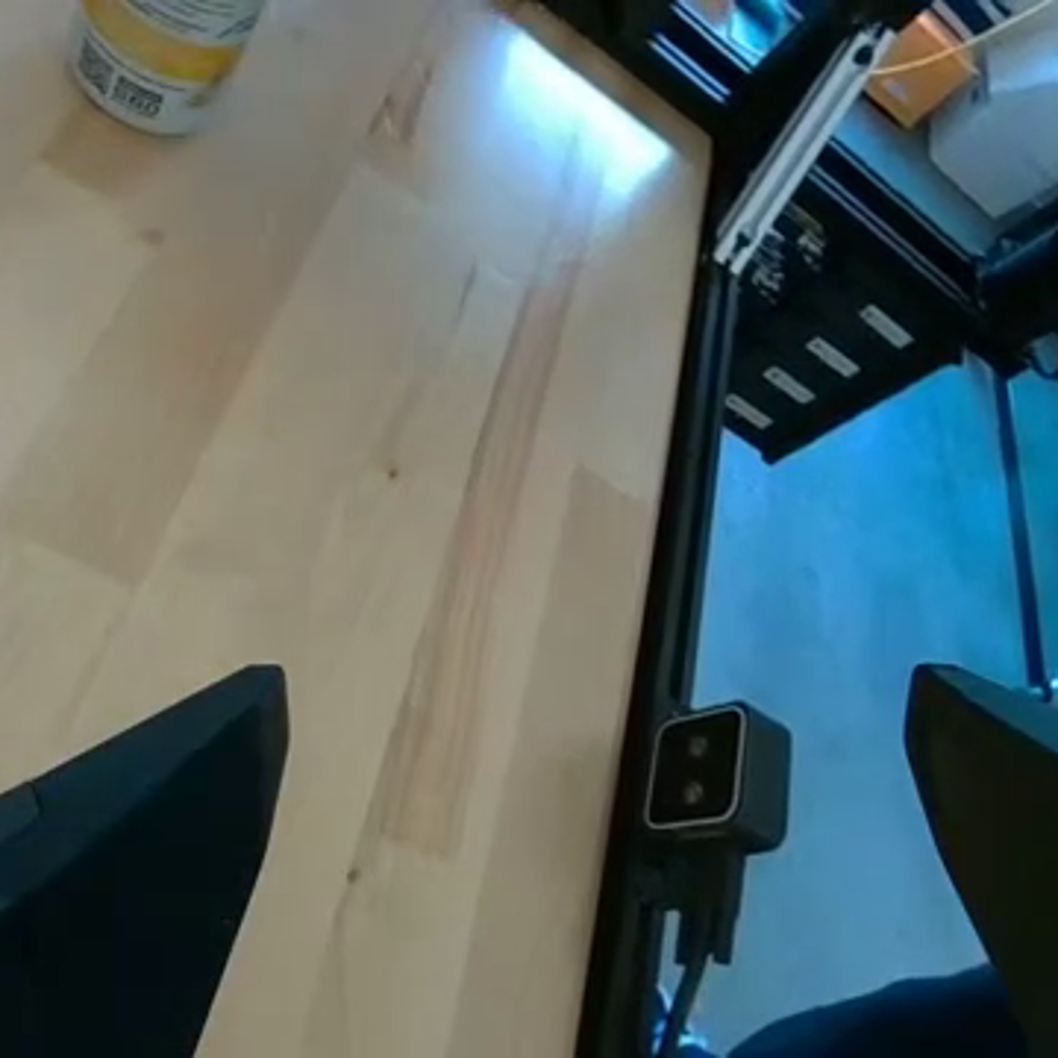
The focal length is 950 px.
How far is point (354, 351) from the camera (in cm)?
37.3
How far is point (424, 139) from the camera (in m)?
0.446
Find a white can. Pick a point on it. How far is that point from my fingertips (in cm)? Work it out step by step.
Where the fingertips would meet: pixel (587, 704), depth ≈ 11.0 cm
White can: pixel (154, 45), depth ≈ 32.3 cm
Ahead = object depth − fingertip depth = 32.3 − 11.0 = 21.3 cm
Right of the fingertips ≈ -12.8 cm
Down from the fingertips ≈ -18.8 cm
Distance = √(ahead² + right² + down²) = √(21.3² + (-12.8)² + (-18.8)²) = 31.2 cm
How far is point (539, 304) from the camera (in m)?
0.445
